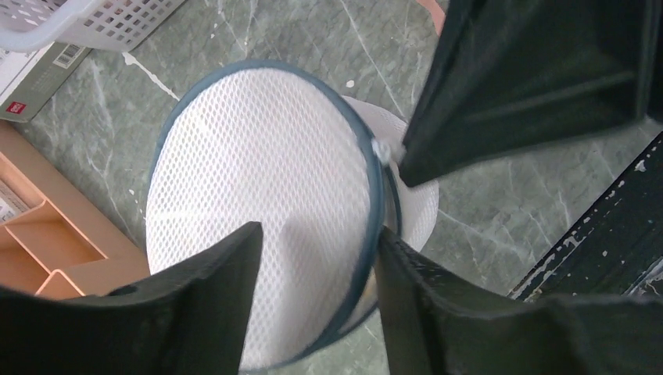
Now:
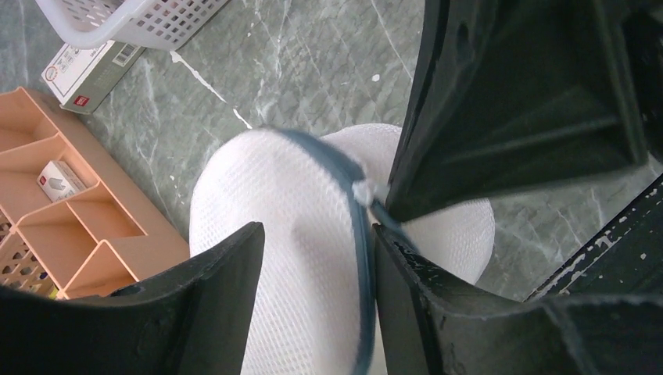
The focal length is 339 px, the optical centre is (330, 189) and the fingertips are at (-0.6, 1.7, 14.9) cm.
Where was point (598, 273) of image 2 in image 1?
[567, 271]
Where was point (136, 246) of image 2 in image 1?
[95, 273]
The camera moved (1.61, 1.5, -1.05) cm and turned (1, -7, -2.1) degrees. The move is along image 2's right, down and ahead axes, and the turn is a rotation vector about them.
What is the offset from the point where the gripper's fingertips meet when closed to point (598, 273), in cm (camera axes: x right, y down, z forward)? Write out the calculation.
Match in image 1: (567, 271)
Lens distortion: small
Without the rotation = (567, 271) rotated by (-1, 7, 2.1) degrees = (632, 296)
Disparity in x = 632 - 598 = 34 px
Pixels from centre = 632 - 330 = 302 px
Depth = (focal length * move right - pixels from centre * move ahead) / disparity = (339 * 1.61 - 302 * (-1.05)) / 34 = (545.79 - (-317.1)) / 34 = 862.89 / 34 = 25.4 cm
Right of the camera: about 20.4 cm
Down from the camera: about 6.4 cm
From the fingertips = (right, down, depth) - fingertips = (20.4, 6.4, 25.4) - (-0.6, 1.7, 14.9) = (21.0, 4.7, 10.5) cm
Between the fingers? no
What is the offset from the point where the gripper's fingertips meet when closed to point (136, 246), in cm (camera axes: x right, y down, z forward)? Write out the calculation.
Match in image 1: (95, 273)
Lens distortion: small
Without the rotation = (95, 273) rotated by (-1, 7, 2.1) degrees = (148, 266)
Disparity in y = 266 - 246 = 20 px
Pixels from centre = 266 - 189 = 77 px
Depth = (focal length * move down - pixels from centre * move ahead) / disparity = (339 * 1.5 - 77 * (-1.05)) / 20 = (508.5 - (-80.85)) / 20 = 589.35 / 20 = 29.5 cm
Right of the camera: about -17.1 cm
Down from the camera: about 5.0 cm
From the fingertips = (right, down, depth) - fingertips = (-17.1, 5.0, 29.5) - (-0.6, 1.7, 14.9) = (-16.5, 3.3, 14.6) cm
Between the fingers? no
